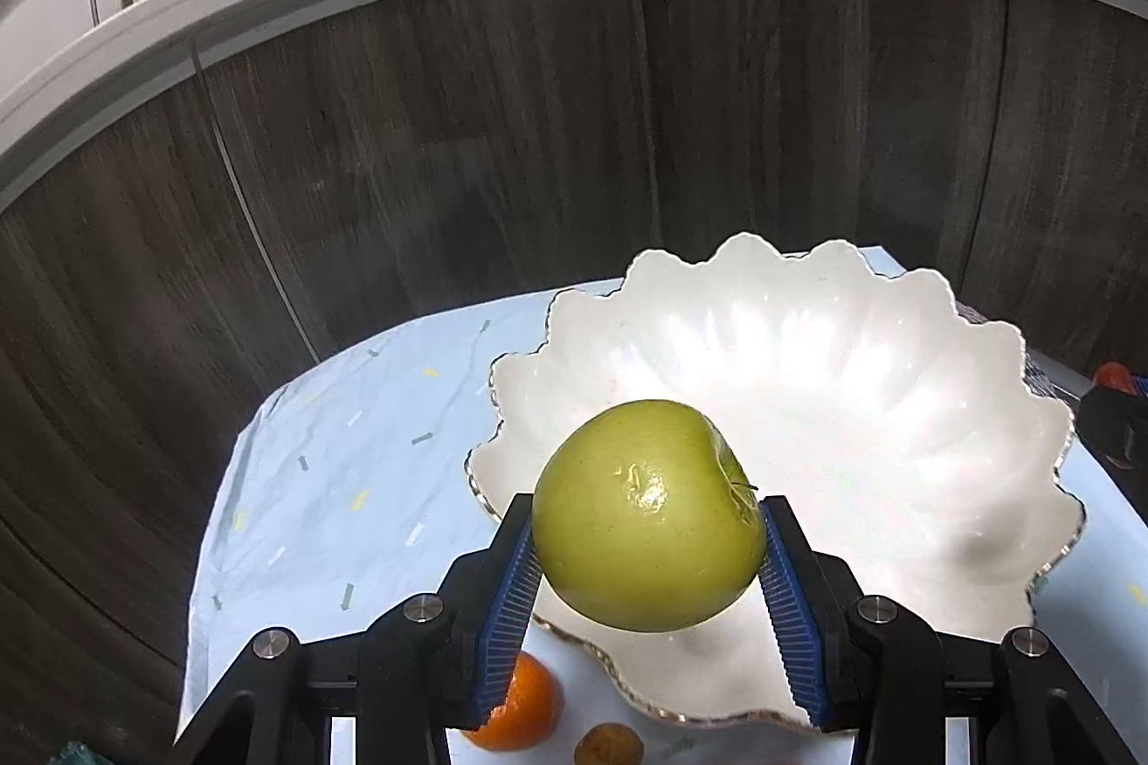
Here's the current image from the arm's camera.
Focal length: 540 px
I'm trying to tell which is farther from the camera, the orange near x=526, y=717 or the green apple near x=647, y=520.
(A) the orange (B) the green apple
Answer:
A
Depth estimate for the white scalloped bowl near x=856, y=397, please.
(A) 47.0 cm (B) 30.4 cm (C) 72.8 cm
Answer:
B
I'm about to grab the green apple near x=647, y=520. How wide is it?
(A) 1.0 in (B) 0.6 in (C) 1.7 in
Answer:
C
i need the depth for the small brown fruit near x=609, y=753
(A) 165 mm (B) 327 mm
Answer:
A
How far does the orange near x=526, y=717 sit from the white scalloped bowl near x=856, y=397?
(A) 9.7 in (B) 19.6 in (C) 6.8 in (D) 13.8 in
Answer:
A
